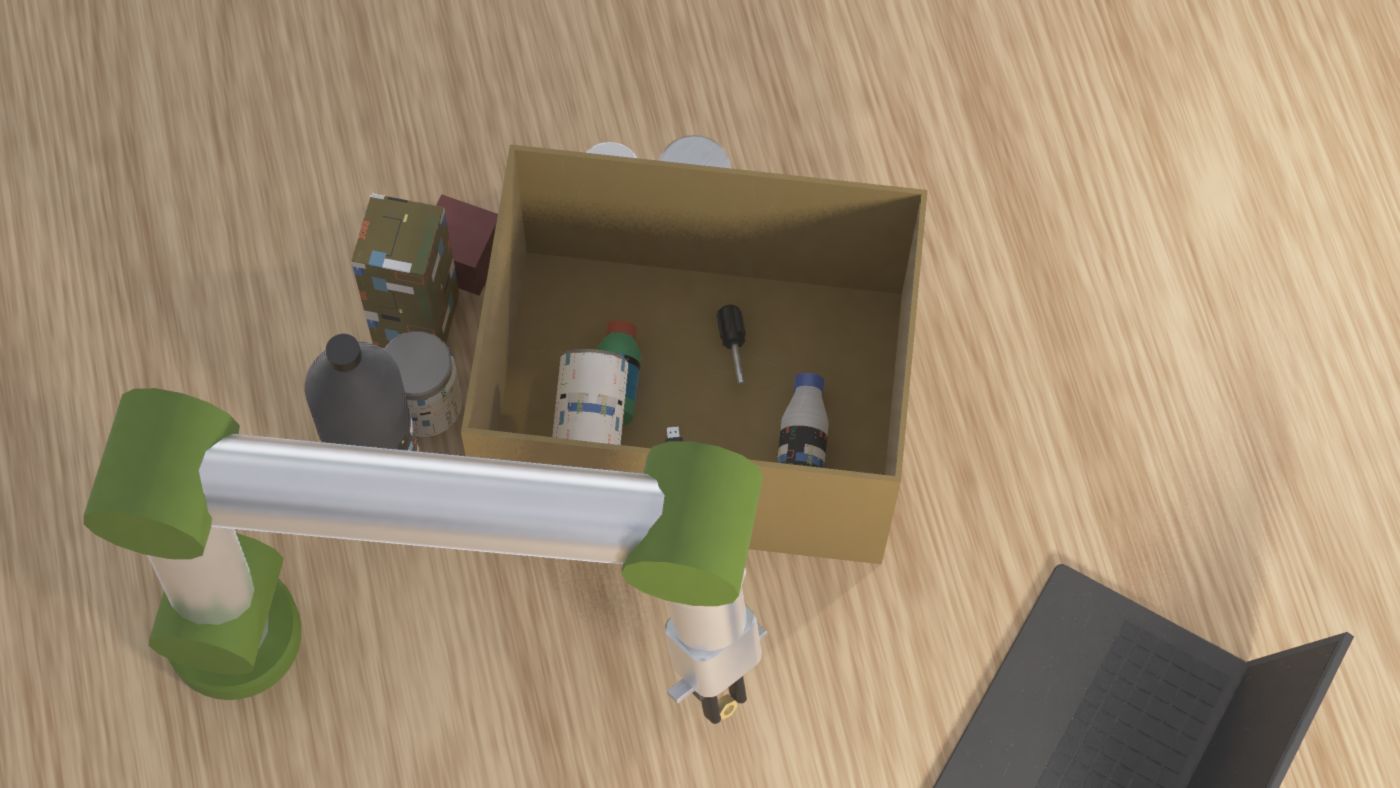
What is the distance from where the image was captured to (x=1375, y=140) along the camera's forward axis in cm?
262.2

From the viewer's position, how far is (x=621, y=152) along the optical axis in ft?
8.080

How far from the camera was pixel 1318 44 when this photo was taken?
8.756 ft

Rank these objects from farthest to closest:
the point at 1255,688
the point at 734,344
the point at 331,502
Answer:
the point at 734,344, the point at 1255,688, the point at 331,502

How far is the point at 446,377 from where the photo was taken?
7.838 feet

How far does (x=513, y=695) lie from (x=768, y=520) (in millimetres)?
297

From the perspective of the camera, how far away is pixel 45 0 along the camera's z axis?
2673 mm

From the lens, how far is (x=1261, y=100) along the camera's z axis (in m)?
2.640

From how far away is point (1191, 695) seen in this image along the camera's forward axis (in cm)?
236.4

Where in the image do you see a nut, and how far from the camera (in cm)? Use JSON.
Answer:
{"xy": [726, 706], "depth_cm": 226.9}

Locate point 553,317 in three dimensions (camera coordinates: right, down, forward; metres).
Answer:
(-0.150, -0.078, 2.525)

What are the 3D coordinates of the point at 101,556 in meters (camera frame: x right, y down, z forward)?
(-0.586, 0.159, 2.420)

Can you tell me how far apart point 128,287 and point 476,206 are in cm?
37.0

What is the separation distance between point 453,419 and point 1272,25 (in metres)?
0.987

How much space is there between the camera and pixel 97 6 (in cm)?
267.1

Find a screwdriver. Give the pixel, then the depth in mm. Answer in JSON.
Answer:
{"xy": [732, 334], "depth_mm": 2493}

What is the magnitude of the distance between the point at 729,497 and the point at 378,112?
2.609ft

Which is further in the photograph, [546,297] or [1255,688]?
[546,297]
